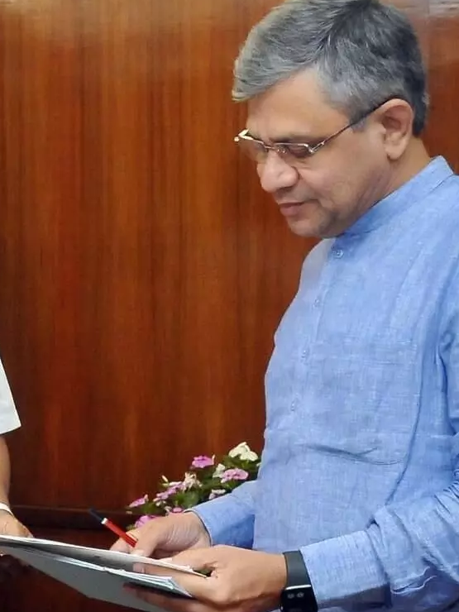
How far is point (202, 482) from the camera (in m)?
2.902
